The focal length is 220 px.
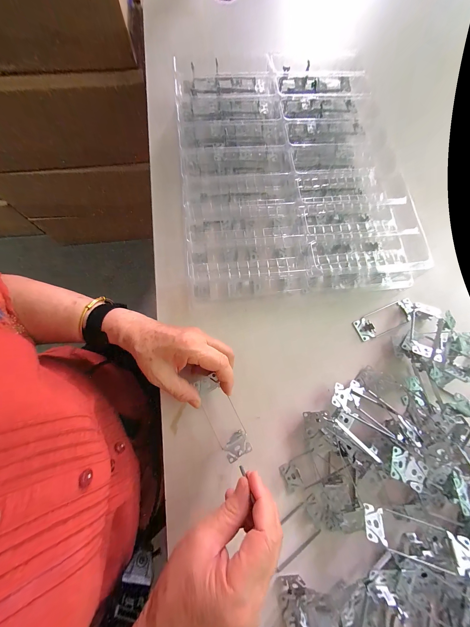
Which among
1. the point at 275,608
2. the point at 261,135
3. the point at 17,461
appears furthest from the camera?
the point at 261,135

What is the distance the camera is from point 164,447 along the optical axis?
0.282m

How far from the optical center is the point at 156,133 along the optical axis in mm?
441

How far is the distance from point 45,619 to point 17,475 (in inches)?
3.35

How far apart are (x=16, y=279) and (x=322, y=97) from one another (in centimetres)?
56.0

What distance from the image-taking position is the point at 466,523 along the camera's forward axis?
0.279 metres

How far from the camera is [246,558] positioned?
0.168 m

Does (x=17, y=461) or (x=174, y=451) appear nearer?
(x=17, y=461)

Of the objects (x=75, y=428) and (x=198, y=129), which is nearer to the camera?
(x=75, y=428)

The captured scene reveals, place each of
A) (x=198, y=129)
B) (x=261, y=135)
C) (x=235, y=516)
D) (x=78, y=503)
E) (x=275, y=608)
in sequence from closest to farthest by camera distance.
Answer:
(x=78, y=503)
(x=235, y=516)
(x=275, y=608)
(x=198, y=129)
(x=261, y=135)

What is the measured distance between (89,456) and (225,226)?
1.160 ft

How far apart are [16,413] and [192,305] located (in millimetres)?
240

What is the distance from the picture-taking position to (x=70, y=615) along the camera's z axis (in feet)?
0.456

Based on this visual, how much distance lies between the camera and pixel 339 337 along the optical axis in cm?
34.5

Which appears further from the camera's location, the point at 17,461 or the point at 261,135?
the point at 261,135

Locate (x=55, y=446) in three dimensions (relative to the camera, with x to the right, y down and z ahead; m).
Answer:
(-0.141, 0.105, 0.165)

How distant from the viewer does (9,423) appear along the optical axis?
0.487 feet

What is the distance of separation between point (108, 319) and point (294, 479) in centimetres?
31.7

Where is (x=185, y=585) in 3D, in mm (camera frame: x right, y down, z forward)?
(-38, 209, 161)

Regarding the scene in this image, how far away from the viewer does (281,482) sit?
28.1cm

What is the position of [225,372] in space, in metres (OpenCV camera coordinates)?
(-0.011, 0.071, 0.257)

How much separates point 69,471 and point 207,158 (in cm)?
42.6

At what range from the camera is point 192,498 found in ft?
0.853
